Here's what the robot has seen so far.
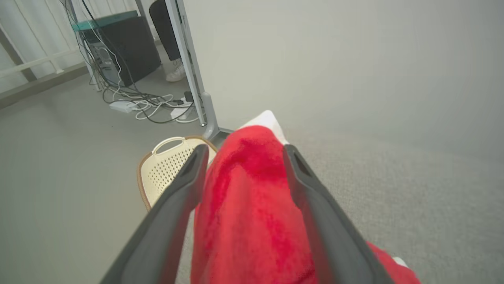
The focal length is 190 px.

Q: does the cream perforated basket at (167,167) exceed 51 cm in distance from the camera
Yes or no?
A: yes
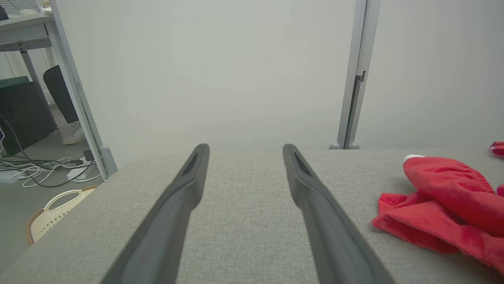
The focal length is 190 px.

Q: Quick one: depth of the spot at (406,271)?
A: Around 18.8 cm.
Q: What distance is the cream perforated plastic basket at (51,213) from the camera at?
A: Approximately 60.4 cm.
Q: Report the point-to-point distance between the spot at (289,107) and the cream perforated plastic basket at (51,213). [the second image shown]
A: 88.6 cm
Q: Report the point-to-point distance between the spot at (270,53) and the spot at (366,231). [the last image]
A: It comes to 54.4 cm.
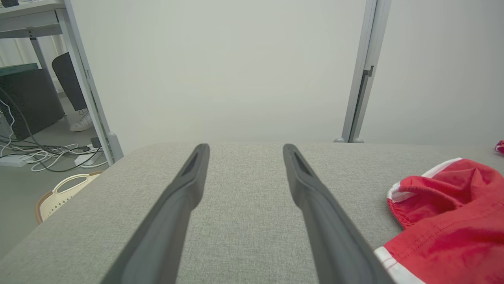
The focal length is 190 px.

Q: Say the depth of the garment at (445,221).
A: About 18.1 cm from the camera.
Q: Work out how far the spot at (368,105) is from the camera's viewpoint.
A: 66.4 cm or so.
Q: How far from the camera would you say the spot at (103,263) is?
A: Estimated at 20.0 cm.
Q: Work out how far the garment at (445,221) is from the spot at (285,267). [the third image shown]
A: Around 16.5 cm.
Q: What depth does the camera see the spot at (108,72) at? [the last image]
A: Approximately 69.4 cm.
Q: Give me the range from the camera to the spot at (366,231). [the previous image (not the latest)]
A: The spot at (366,231) sits about 23.1 cm away.
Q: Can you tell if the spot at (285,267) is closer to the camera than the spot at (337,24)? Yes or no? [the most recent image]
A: yes
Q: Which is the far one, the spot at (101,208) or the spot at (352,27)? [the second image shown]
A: My answer is the spot at (352,27).
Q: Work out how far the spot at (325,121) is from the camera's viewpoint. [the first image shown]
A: Depth: 58.3 cm.
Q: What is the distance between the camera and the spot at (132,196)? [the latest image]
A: 29.5 cm.
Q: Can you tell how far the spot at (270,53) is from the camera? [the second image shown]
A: I'd say 60.7 cm.
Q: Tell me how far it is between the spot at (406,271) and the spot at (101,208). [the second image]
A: 42.2 cm or so.
